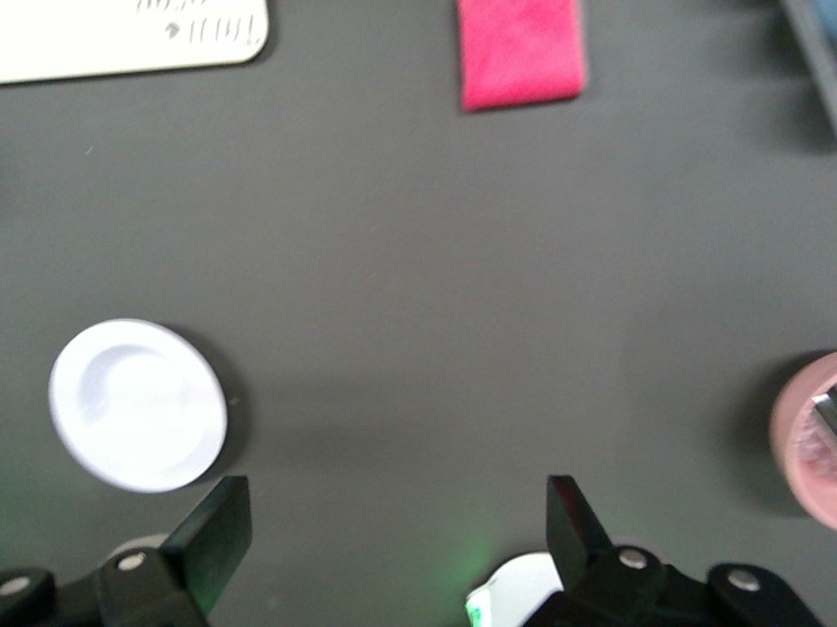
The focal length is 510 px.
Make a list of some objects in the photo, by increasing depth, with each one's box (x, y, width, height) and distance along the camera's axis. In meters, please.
1. pink cup: [770, 353, 67, 176]; 0.483 m
2. pink cloth: [459, 0, 128, 111]; 0.487 m
3. white plastic object: [0, 0, 268, 84]; 0.546 m
4. white plastic object: [48, 319, 180, 173]; 0.627 m

